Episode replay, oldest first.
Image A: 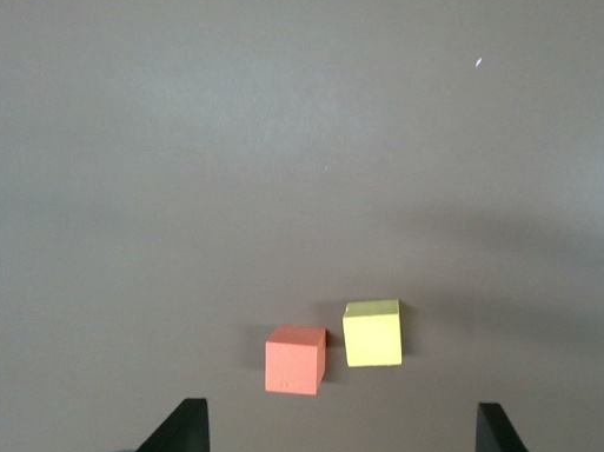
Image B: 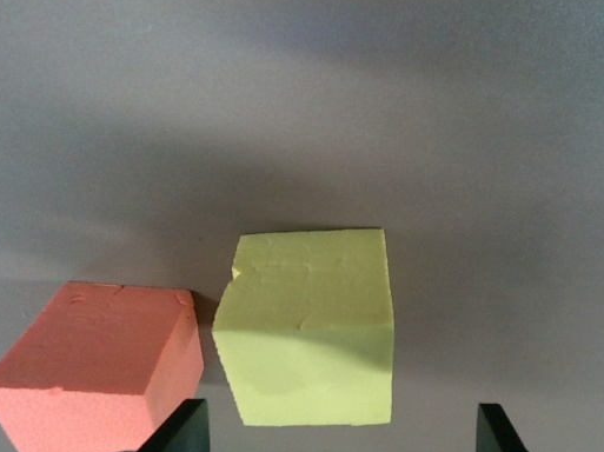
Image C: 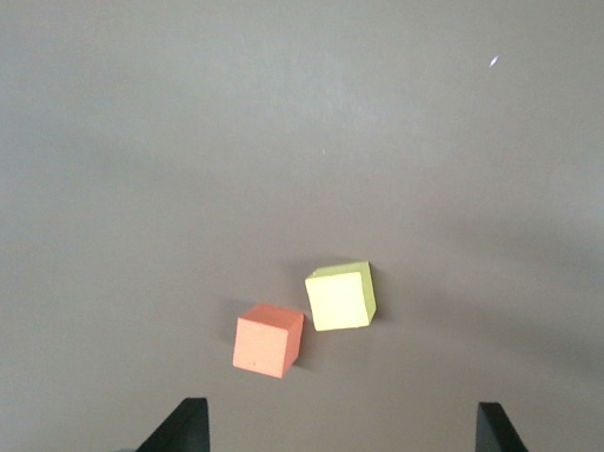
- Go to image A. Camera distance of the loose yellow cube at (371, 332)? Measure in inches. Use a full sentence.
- Along the camera's viewing axis, the loose yellow cube at (371, 332) is 20.1 inches out.
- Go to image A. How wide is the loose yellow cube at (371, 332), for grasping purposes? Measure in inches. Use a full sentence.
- The breadth of the loose yellow cube at (371, 332) is about 2.5 inches.
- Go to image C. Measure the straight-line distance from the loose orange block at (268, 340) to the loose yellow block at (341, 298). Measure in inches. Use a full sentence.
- Taking depth into account, the loose orange block at (268, 340) and the loose yellow block at (341, 298) are 3.9 inches apart.
